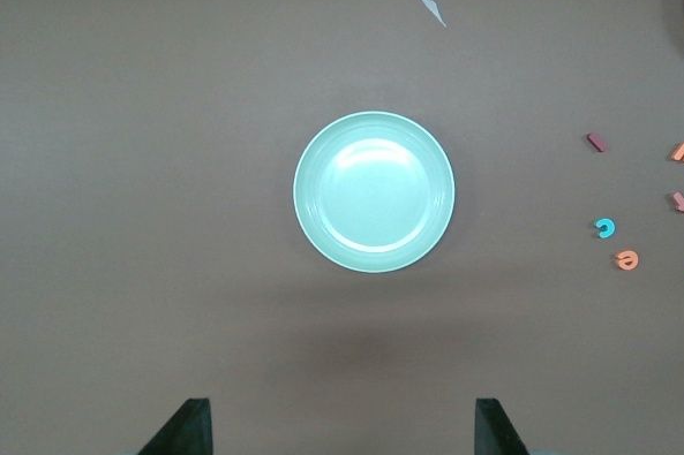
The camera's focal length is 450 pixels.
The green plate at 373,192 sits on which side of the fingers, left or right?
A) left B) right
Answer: B
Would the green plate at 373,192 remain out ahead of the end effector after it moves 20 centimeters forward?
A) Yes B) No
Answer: A
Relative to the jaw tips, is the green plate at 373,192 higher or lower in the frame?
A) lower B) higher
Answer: B
